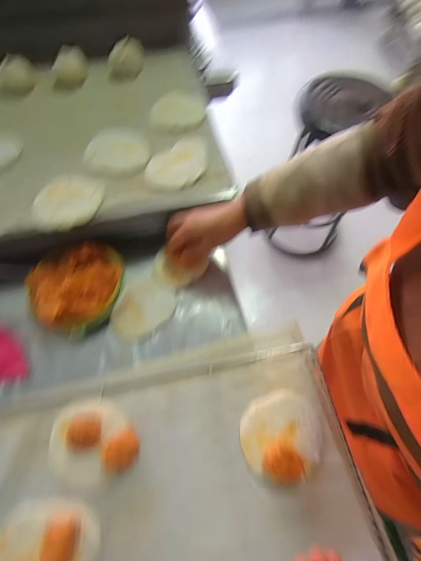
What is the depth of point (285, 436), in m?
0.337
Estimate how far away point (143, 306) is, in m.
0.424
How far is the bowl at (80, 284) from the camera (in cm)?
42.5
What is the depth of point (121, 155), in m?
0.467
